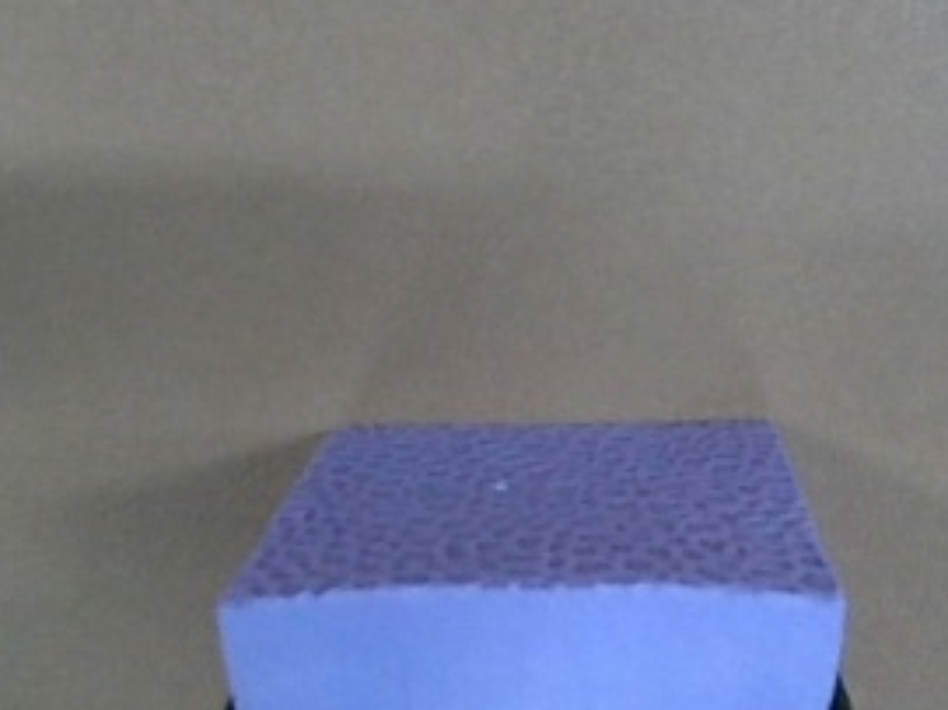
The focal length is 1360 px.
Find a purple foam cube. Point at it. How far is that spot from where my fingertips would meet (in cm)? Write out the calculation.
Where the fingertips would meet: pixel (545, 704), depth ≈ 16.4 cm
Purple foam cube: pixel (582, 589), depth ≈ 12.1 cm
Forward = object depth - fingertip depth = 12.1 - 16.4 = -4.3 cm
Right of the fingertips ≈ 0.6 cm
Down from the fingertips ≈ -2.6 cm
Distance = √(forward² + right² + down²) = √((-4.3)² + 0.6² + (-2.6)²) = 5.1 cm
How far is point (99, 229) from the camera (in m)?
0.180
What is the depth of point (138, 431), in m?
0.182
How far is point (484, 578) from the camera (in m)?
0.122
